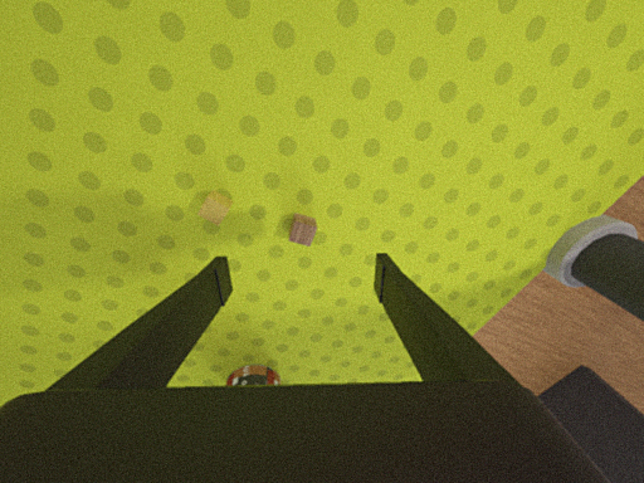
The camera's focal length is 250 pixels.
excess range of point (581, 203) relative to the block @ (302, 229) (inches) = 1.9
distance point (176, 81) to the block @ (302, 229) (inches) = 5.7
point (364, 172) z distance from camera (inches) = 9.0
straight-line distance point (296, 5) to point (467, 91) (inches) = 5.8
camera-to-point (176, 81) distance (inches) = 7.1
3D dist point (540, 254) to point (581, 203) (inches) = 2.7
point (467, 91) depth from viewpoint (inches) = 8.1
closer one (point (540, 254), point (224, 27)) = point (224, 27)
